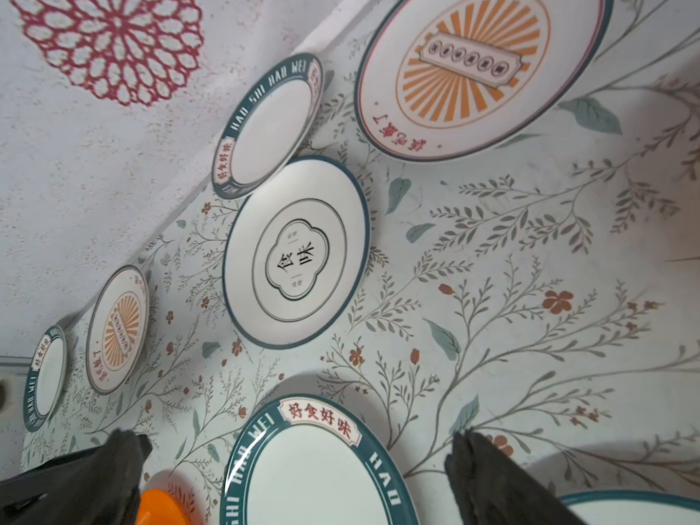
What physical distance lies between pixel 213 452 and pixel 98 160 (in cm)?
38.3

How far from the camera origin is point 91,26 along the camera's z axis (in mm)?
298

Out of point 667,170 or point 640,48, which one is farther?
point 640,48

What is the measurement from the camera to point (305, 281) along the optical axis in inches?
12.37

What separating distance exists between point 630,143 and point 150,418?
0.514 m

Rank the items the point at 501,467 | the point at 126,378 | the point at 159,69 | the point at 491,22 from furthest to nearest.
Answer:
1. the point at 126,378
2. the point at 159,69
3. the point at 491,22
4. the point at 501,467

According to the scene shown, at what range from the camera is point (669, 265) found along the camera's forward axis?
7.88 inches

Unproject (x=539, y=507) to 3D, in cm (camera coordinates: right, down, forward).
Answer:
(3.8, 4.7, 7.3)

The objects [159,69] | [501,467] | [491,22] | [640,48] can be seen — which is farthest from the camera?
[159,69]

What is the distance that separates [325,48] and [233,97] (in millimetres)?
133

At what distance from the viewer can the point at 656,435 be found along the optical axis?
185mm

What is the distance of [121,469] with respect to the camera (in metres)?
0.077

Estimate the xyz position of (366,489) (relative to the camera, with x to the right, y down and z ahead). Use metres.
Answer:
(0.010, 0.155, 0.242)

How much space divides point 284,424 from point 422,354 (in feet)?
0.429

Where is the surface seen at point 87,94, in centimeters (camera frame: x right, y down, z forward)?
(-30.6, -18.4, 33.9)

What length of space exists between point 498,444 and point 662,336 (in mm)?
99

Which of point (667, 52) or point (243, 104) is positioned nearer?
point (667, 52)

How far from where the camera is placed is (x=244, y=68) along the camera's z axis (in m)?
0.399

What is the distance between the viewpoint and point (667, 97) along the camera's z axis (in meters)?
0.220

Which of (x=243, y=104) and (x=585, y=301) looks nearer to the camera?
(x=585, y=301)

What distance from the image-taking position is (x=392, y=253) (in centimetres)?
27.9

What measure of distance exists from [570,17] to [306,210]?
0.237 metres

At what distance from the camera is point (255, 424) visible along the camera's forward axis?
0.282m
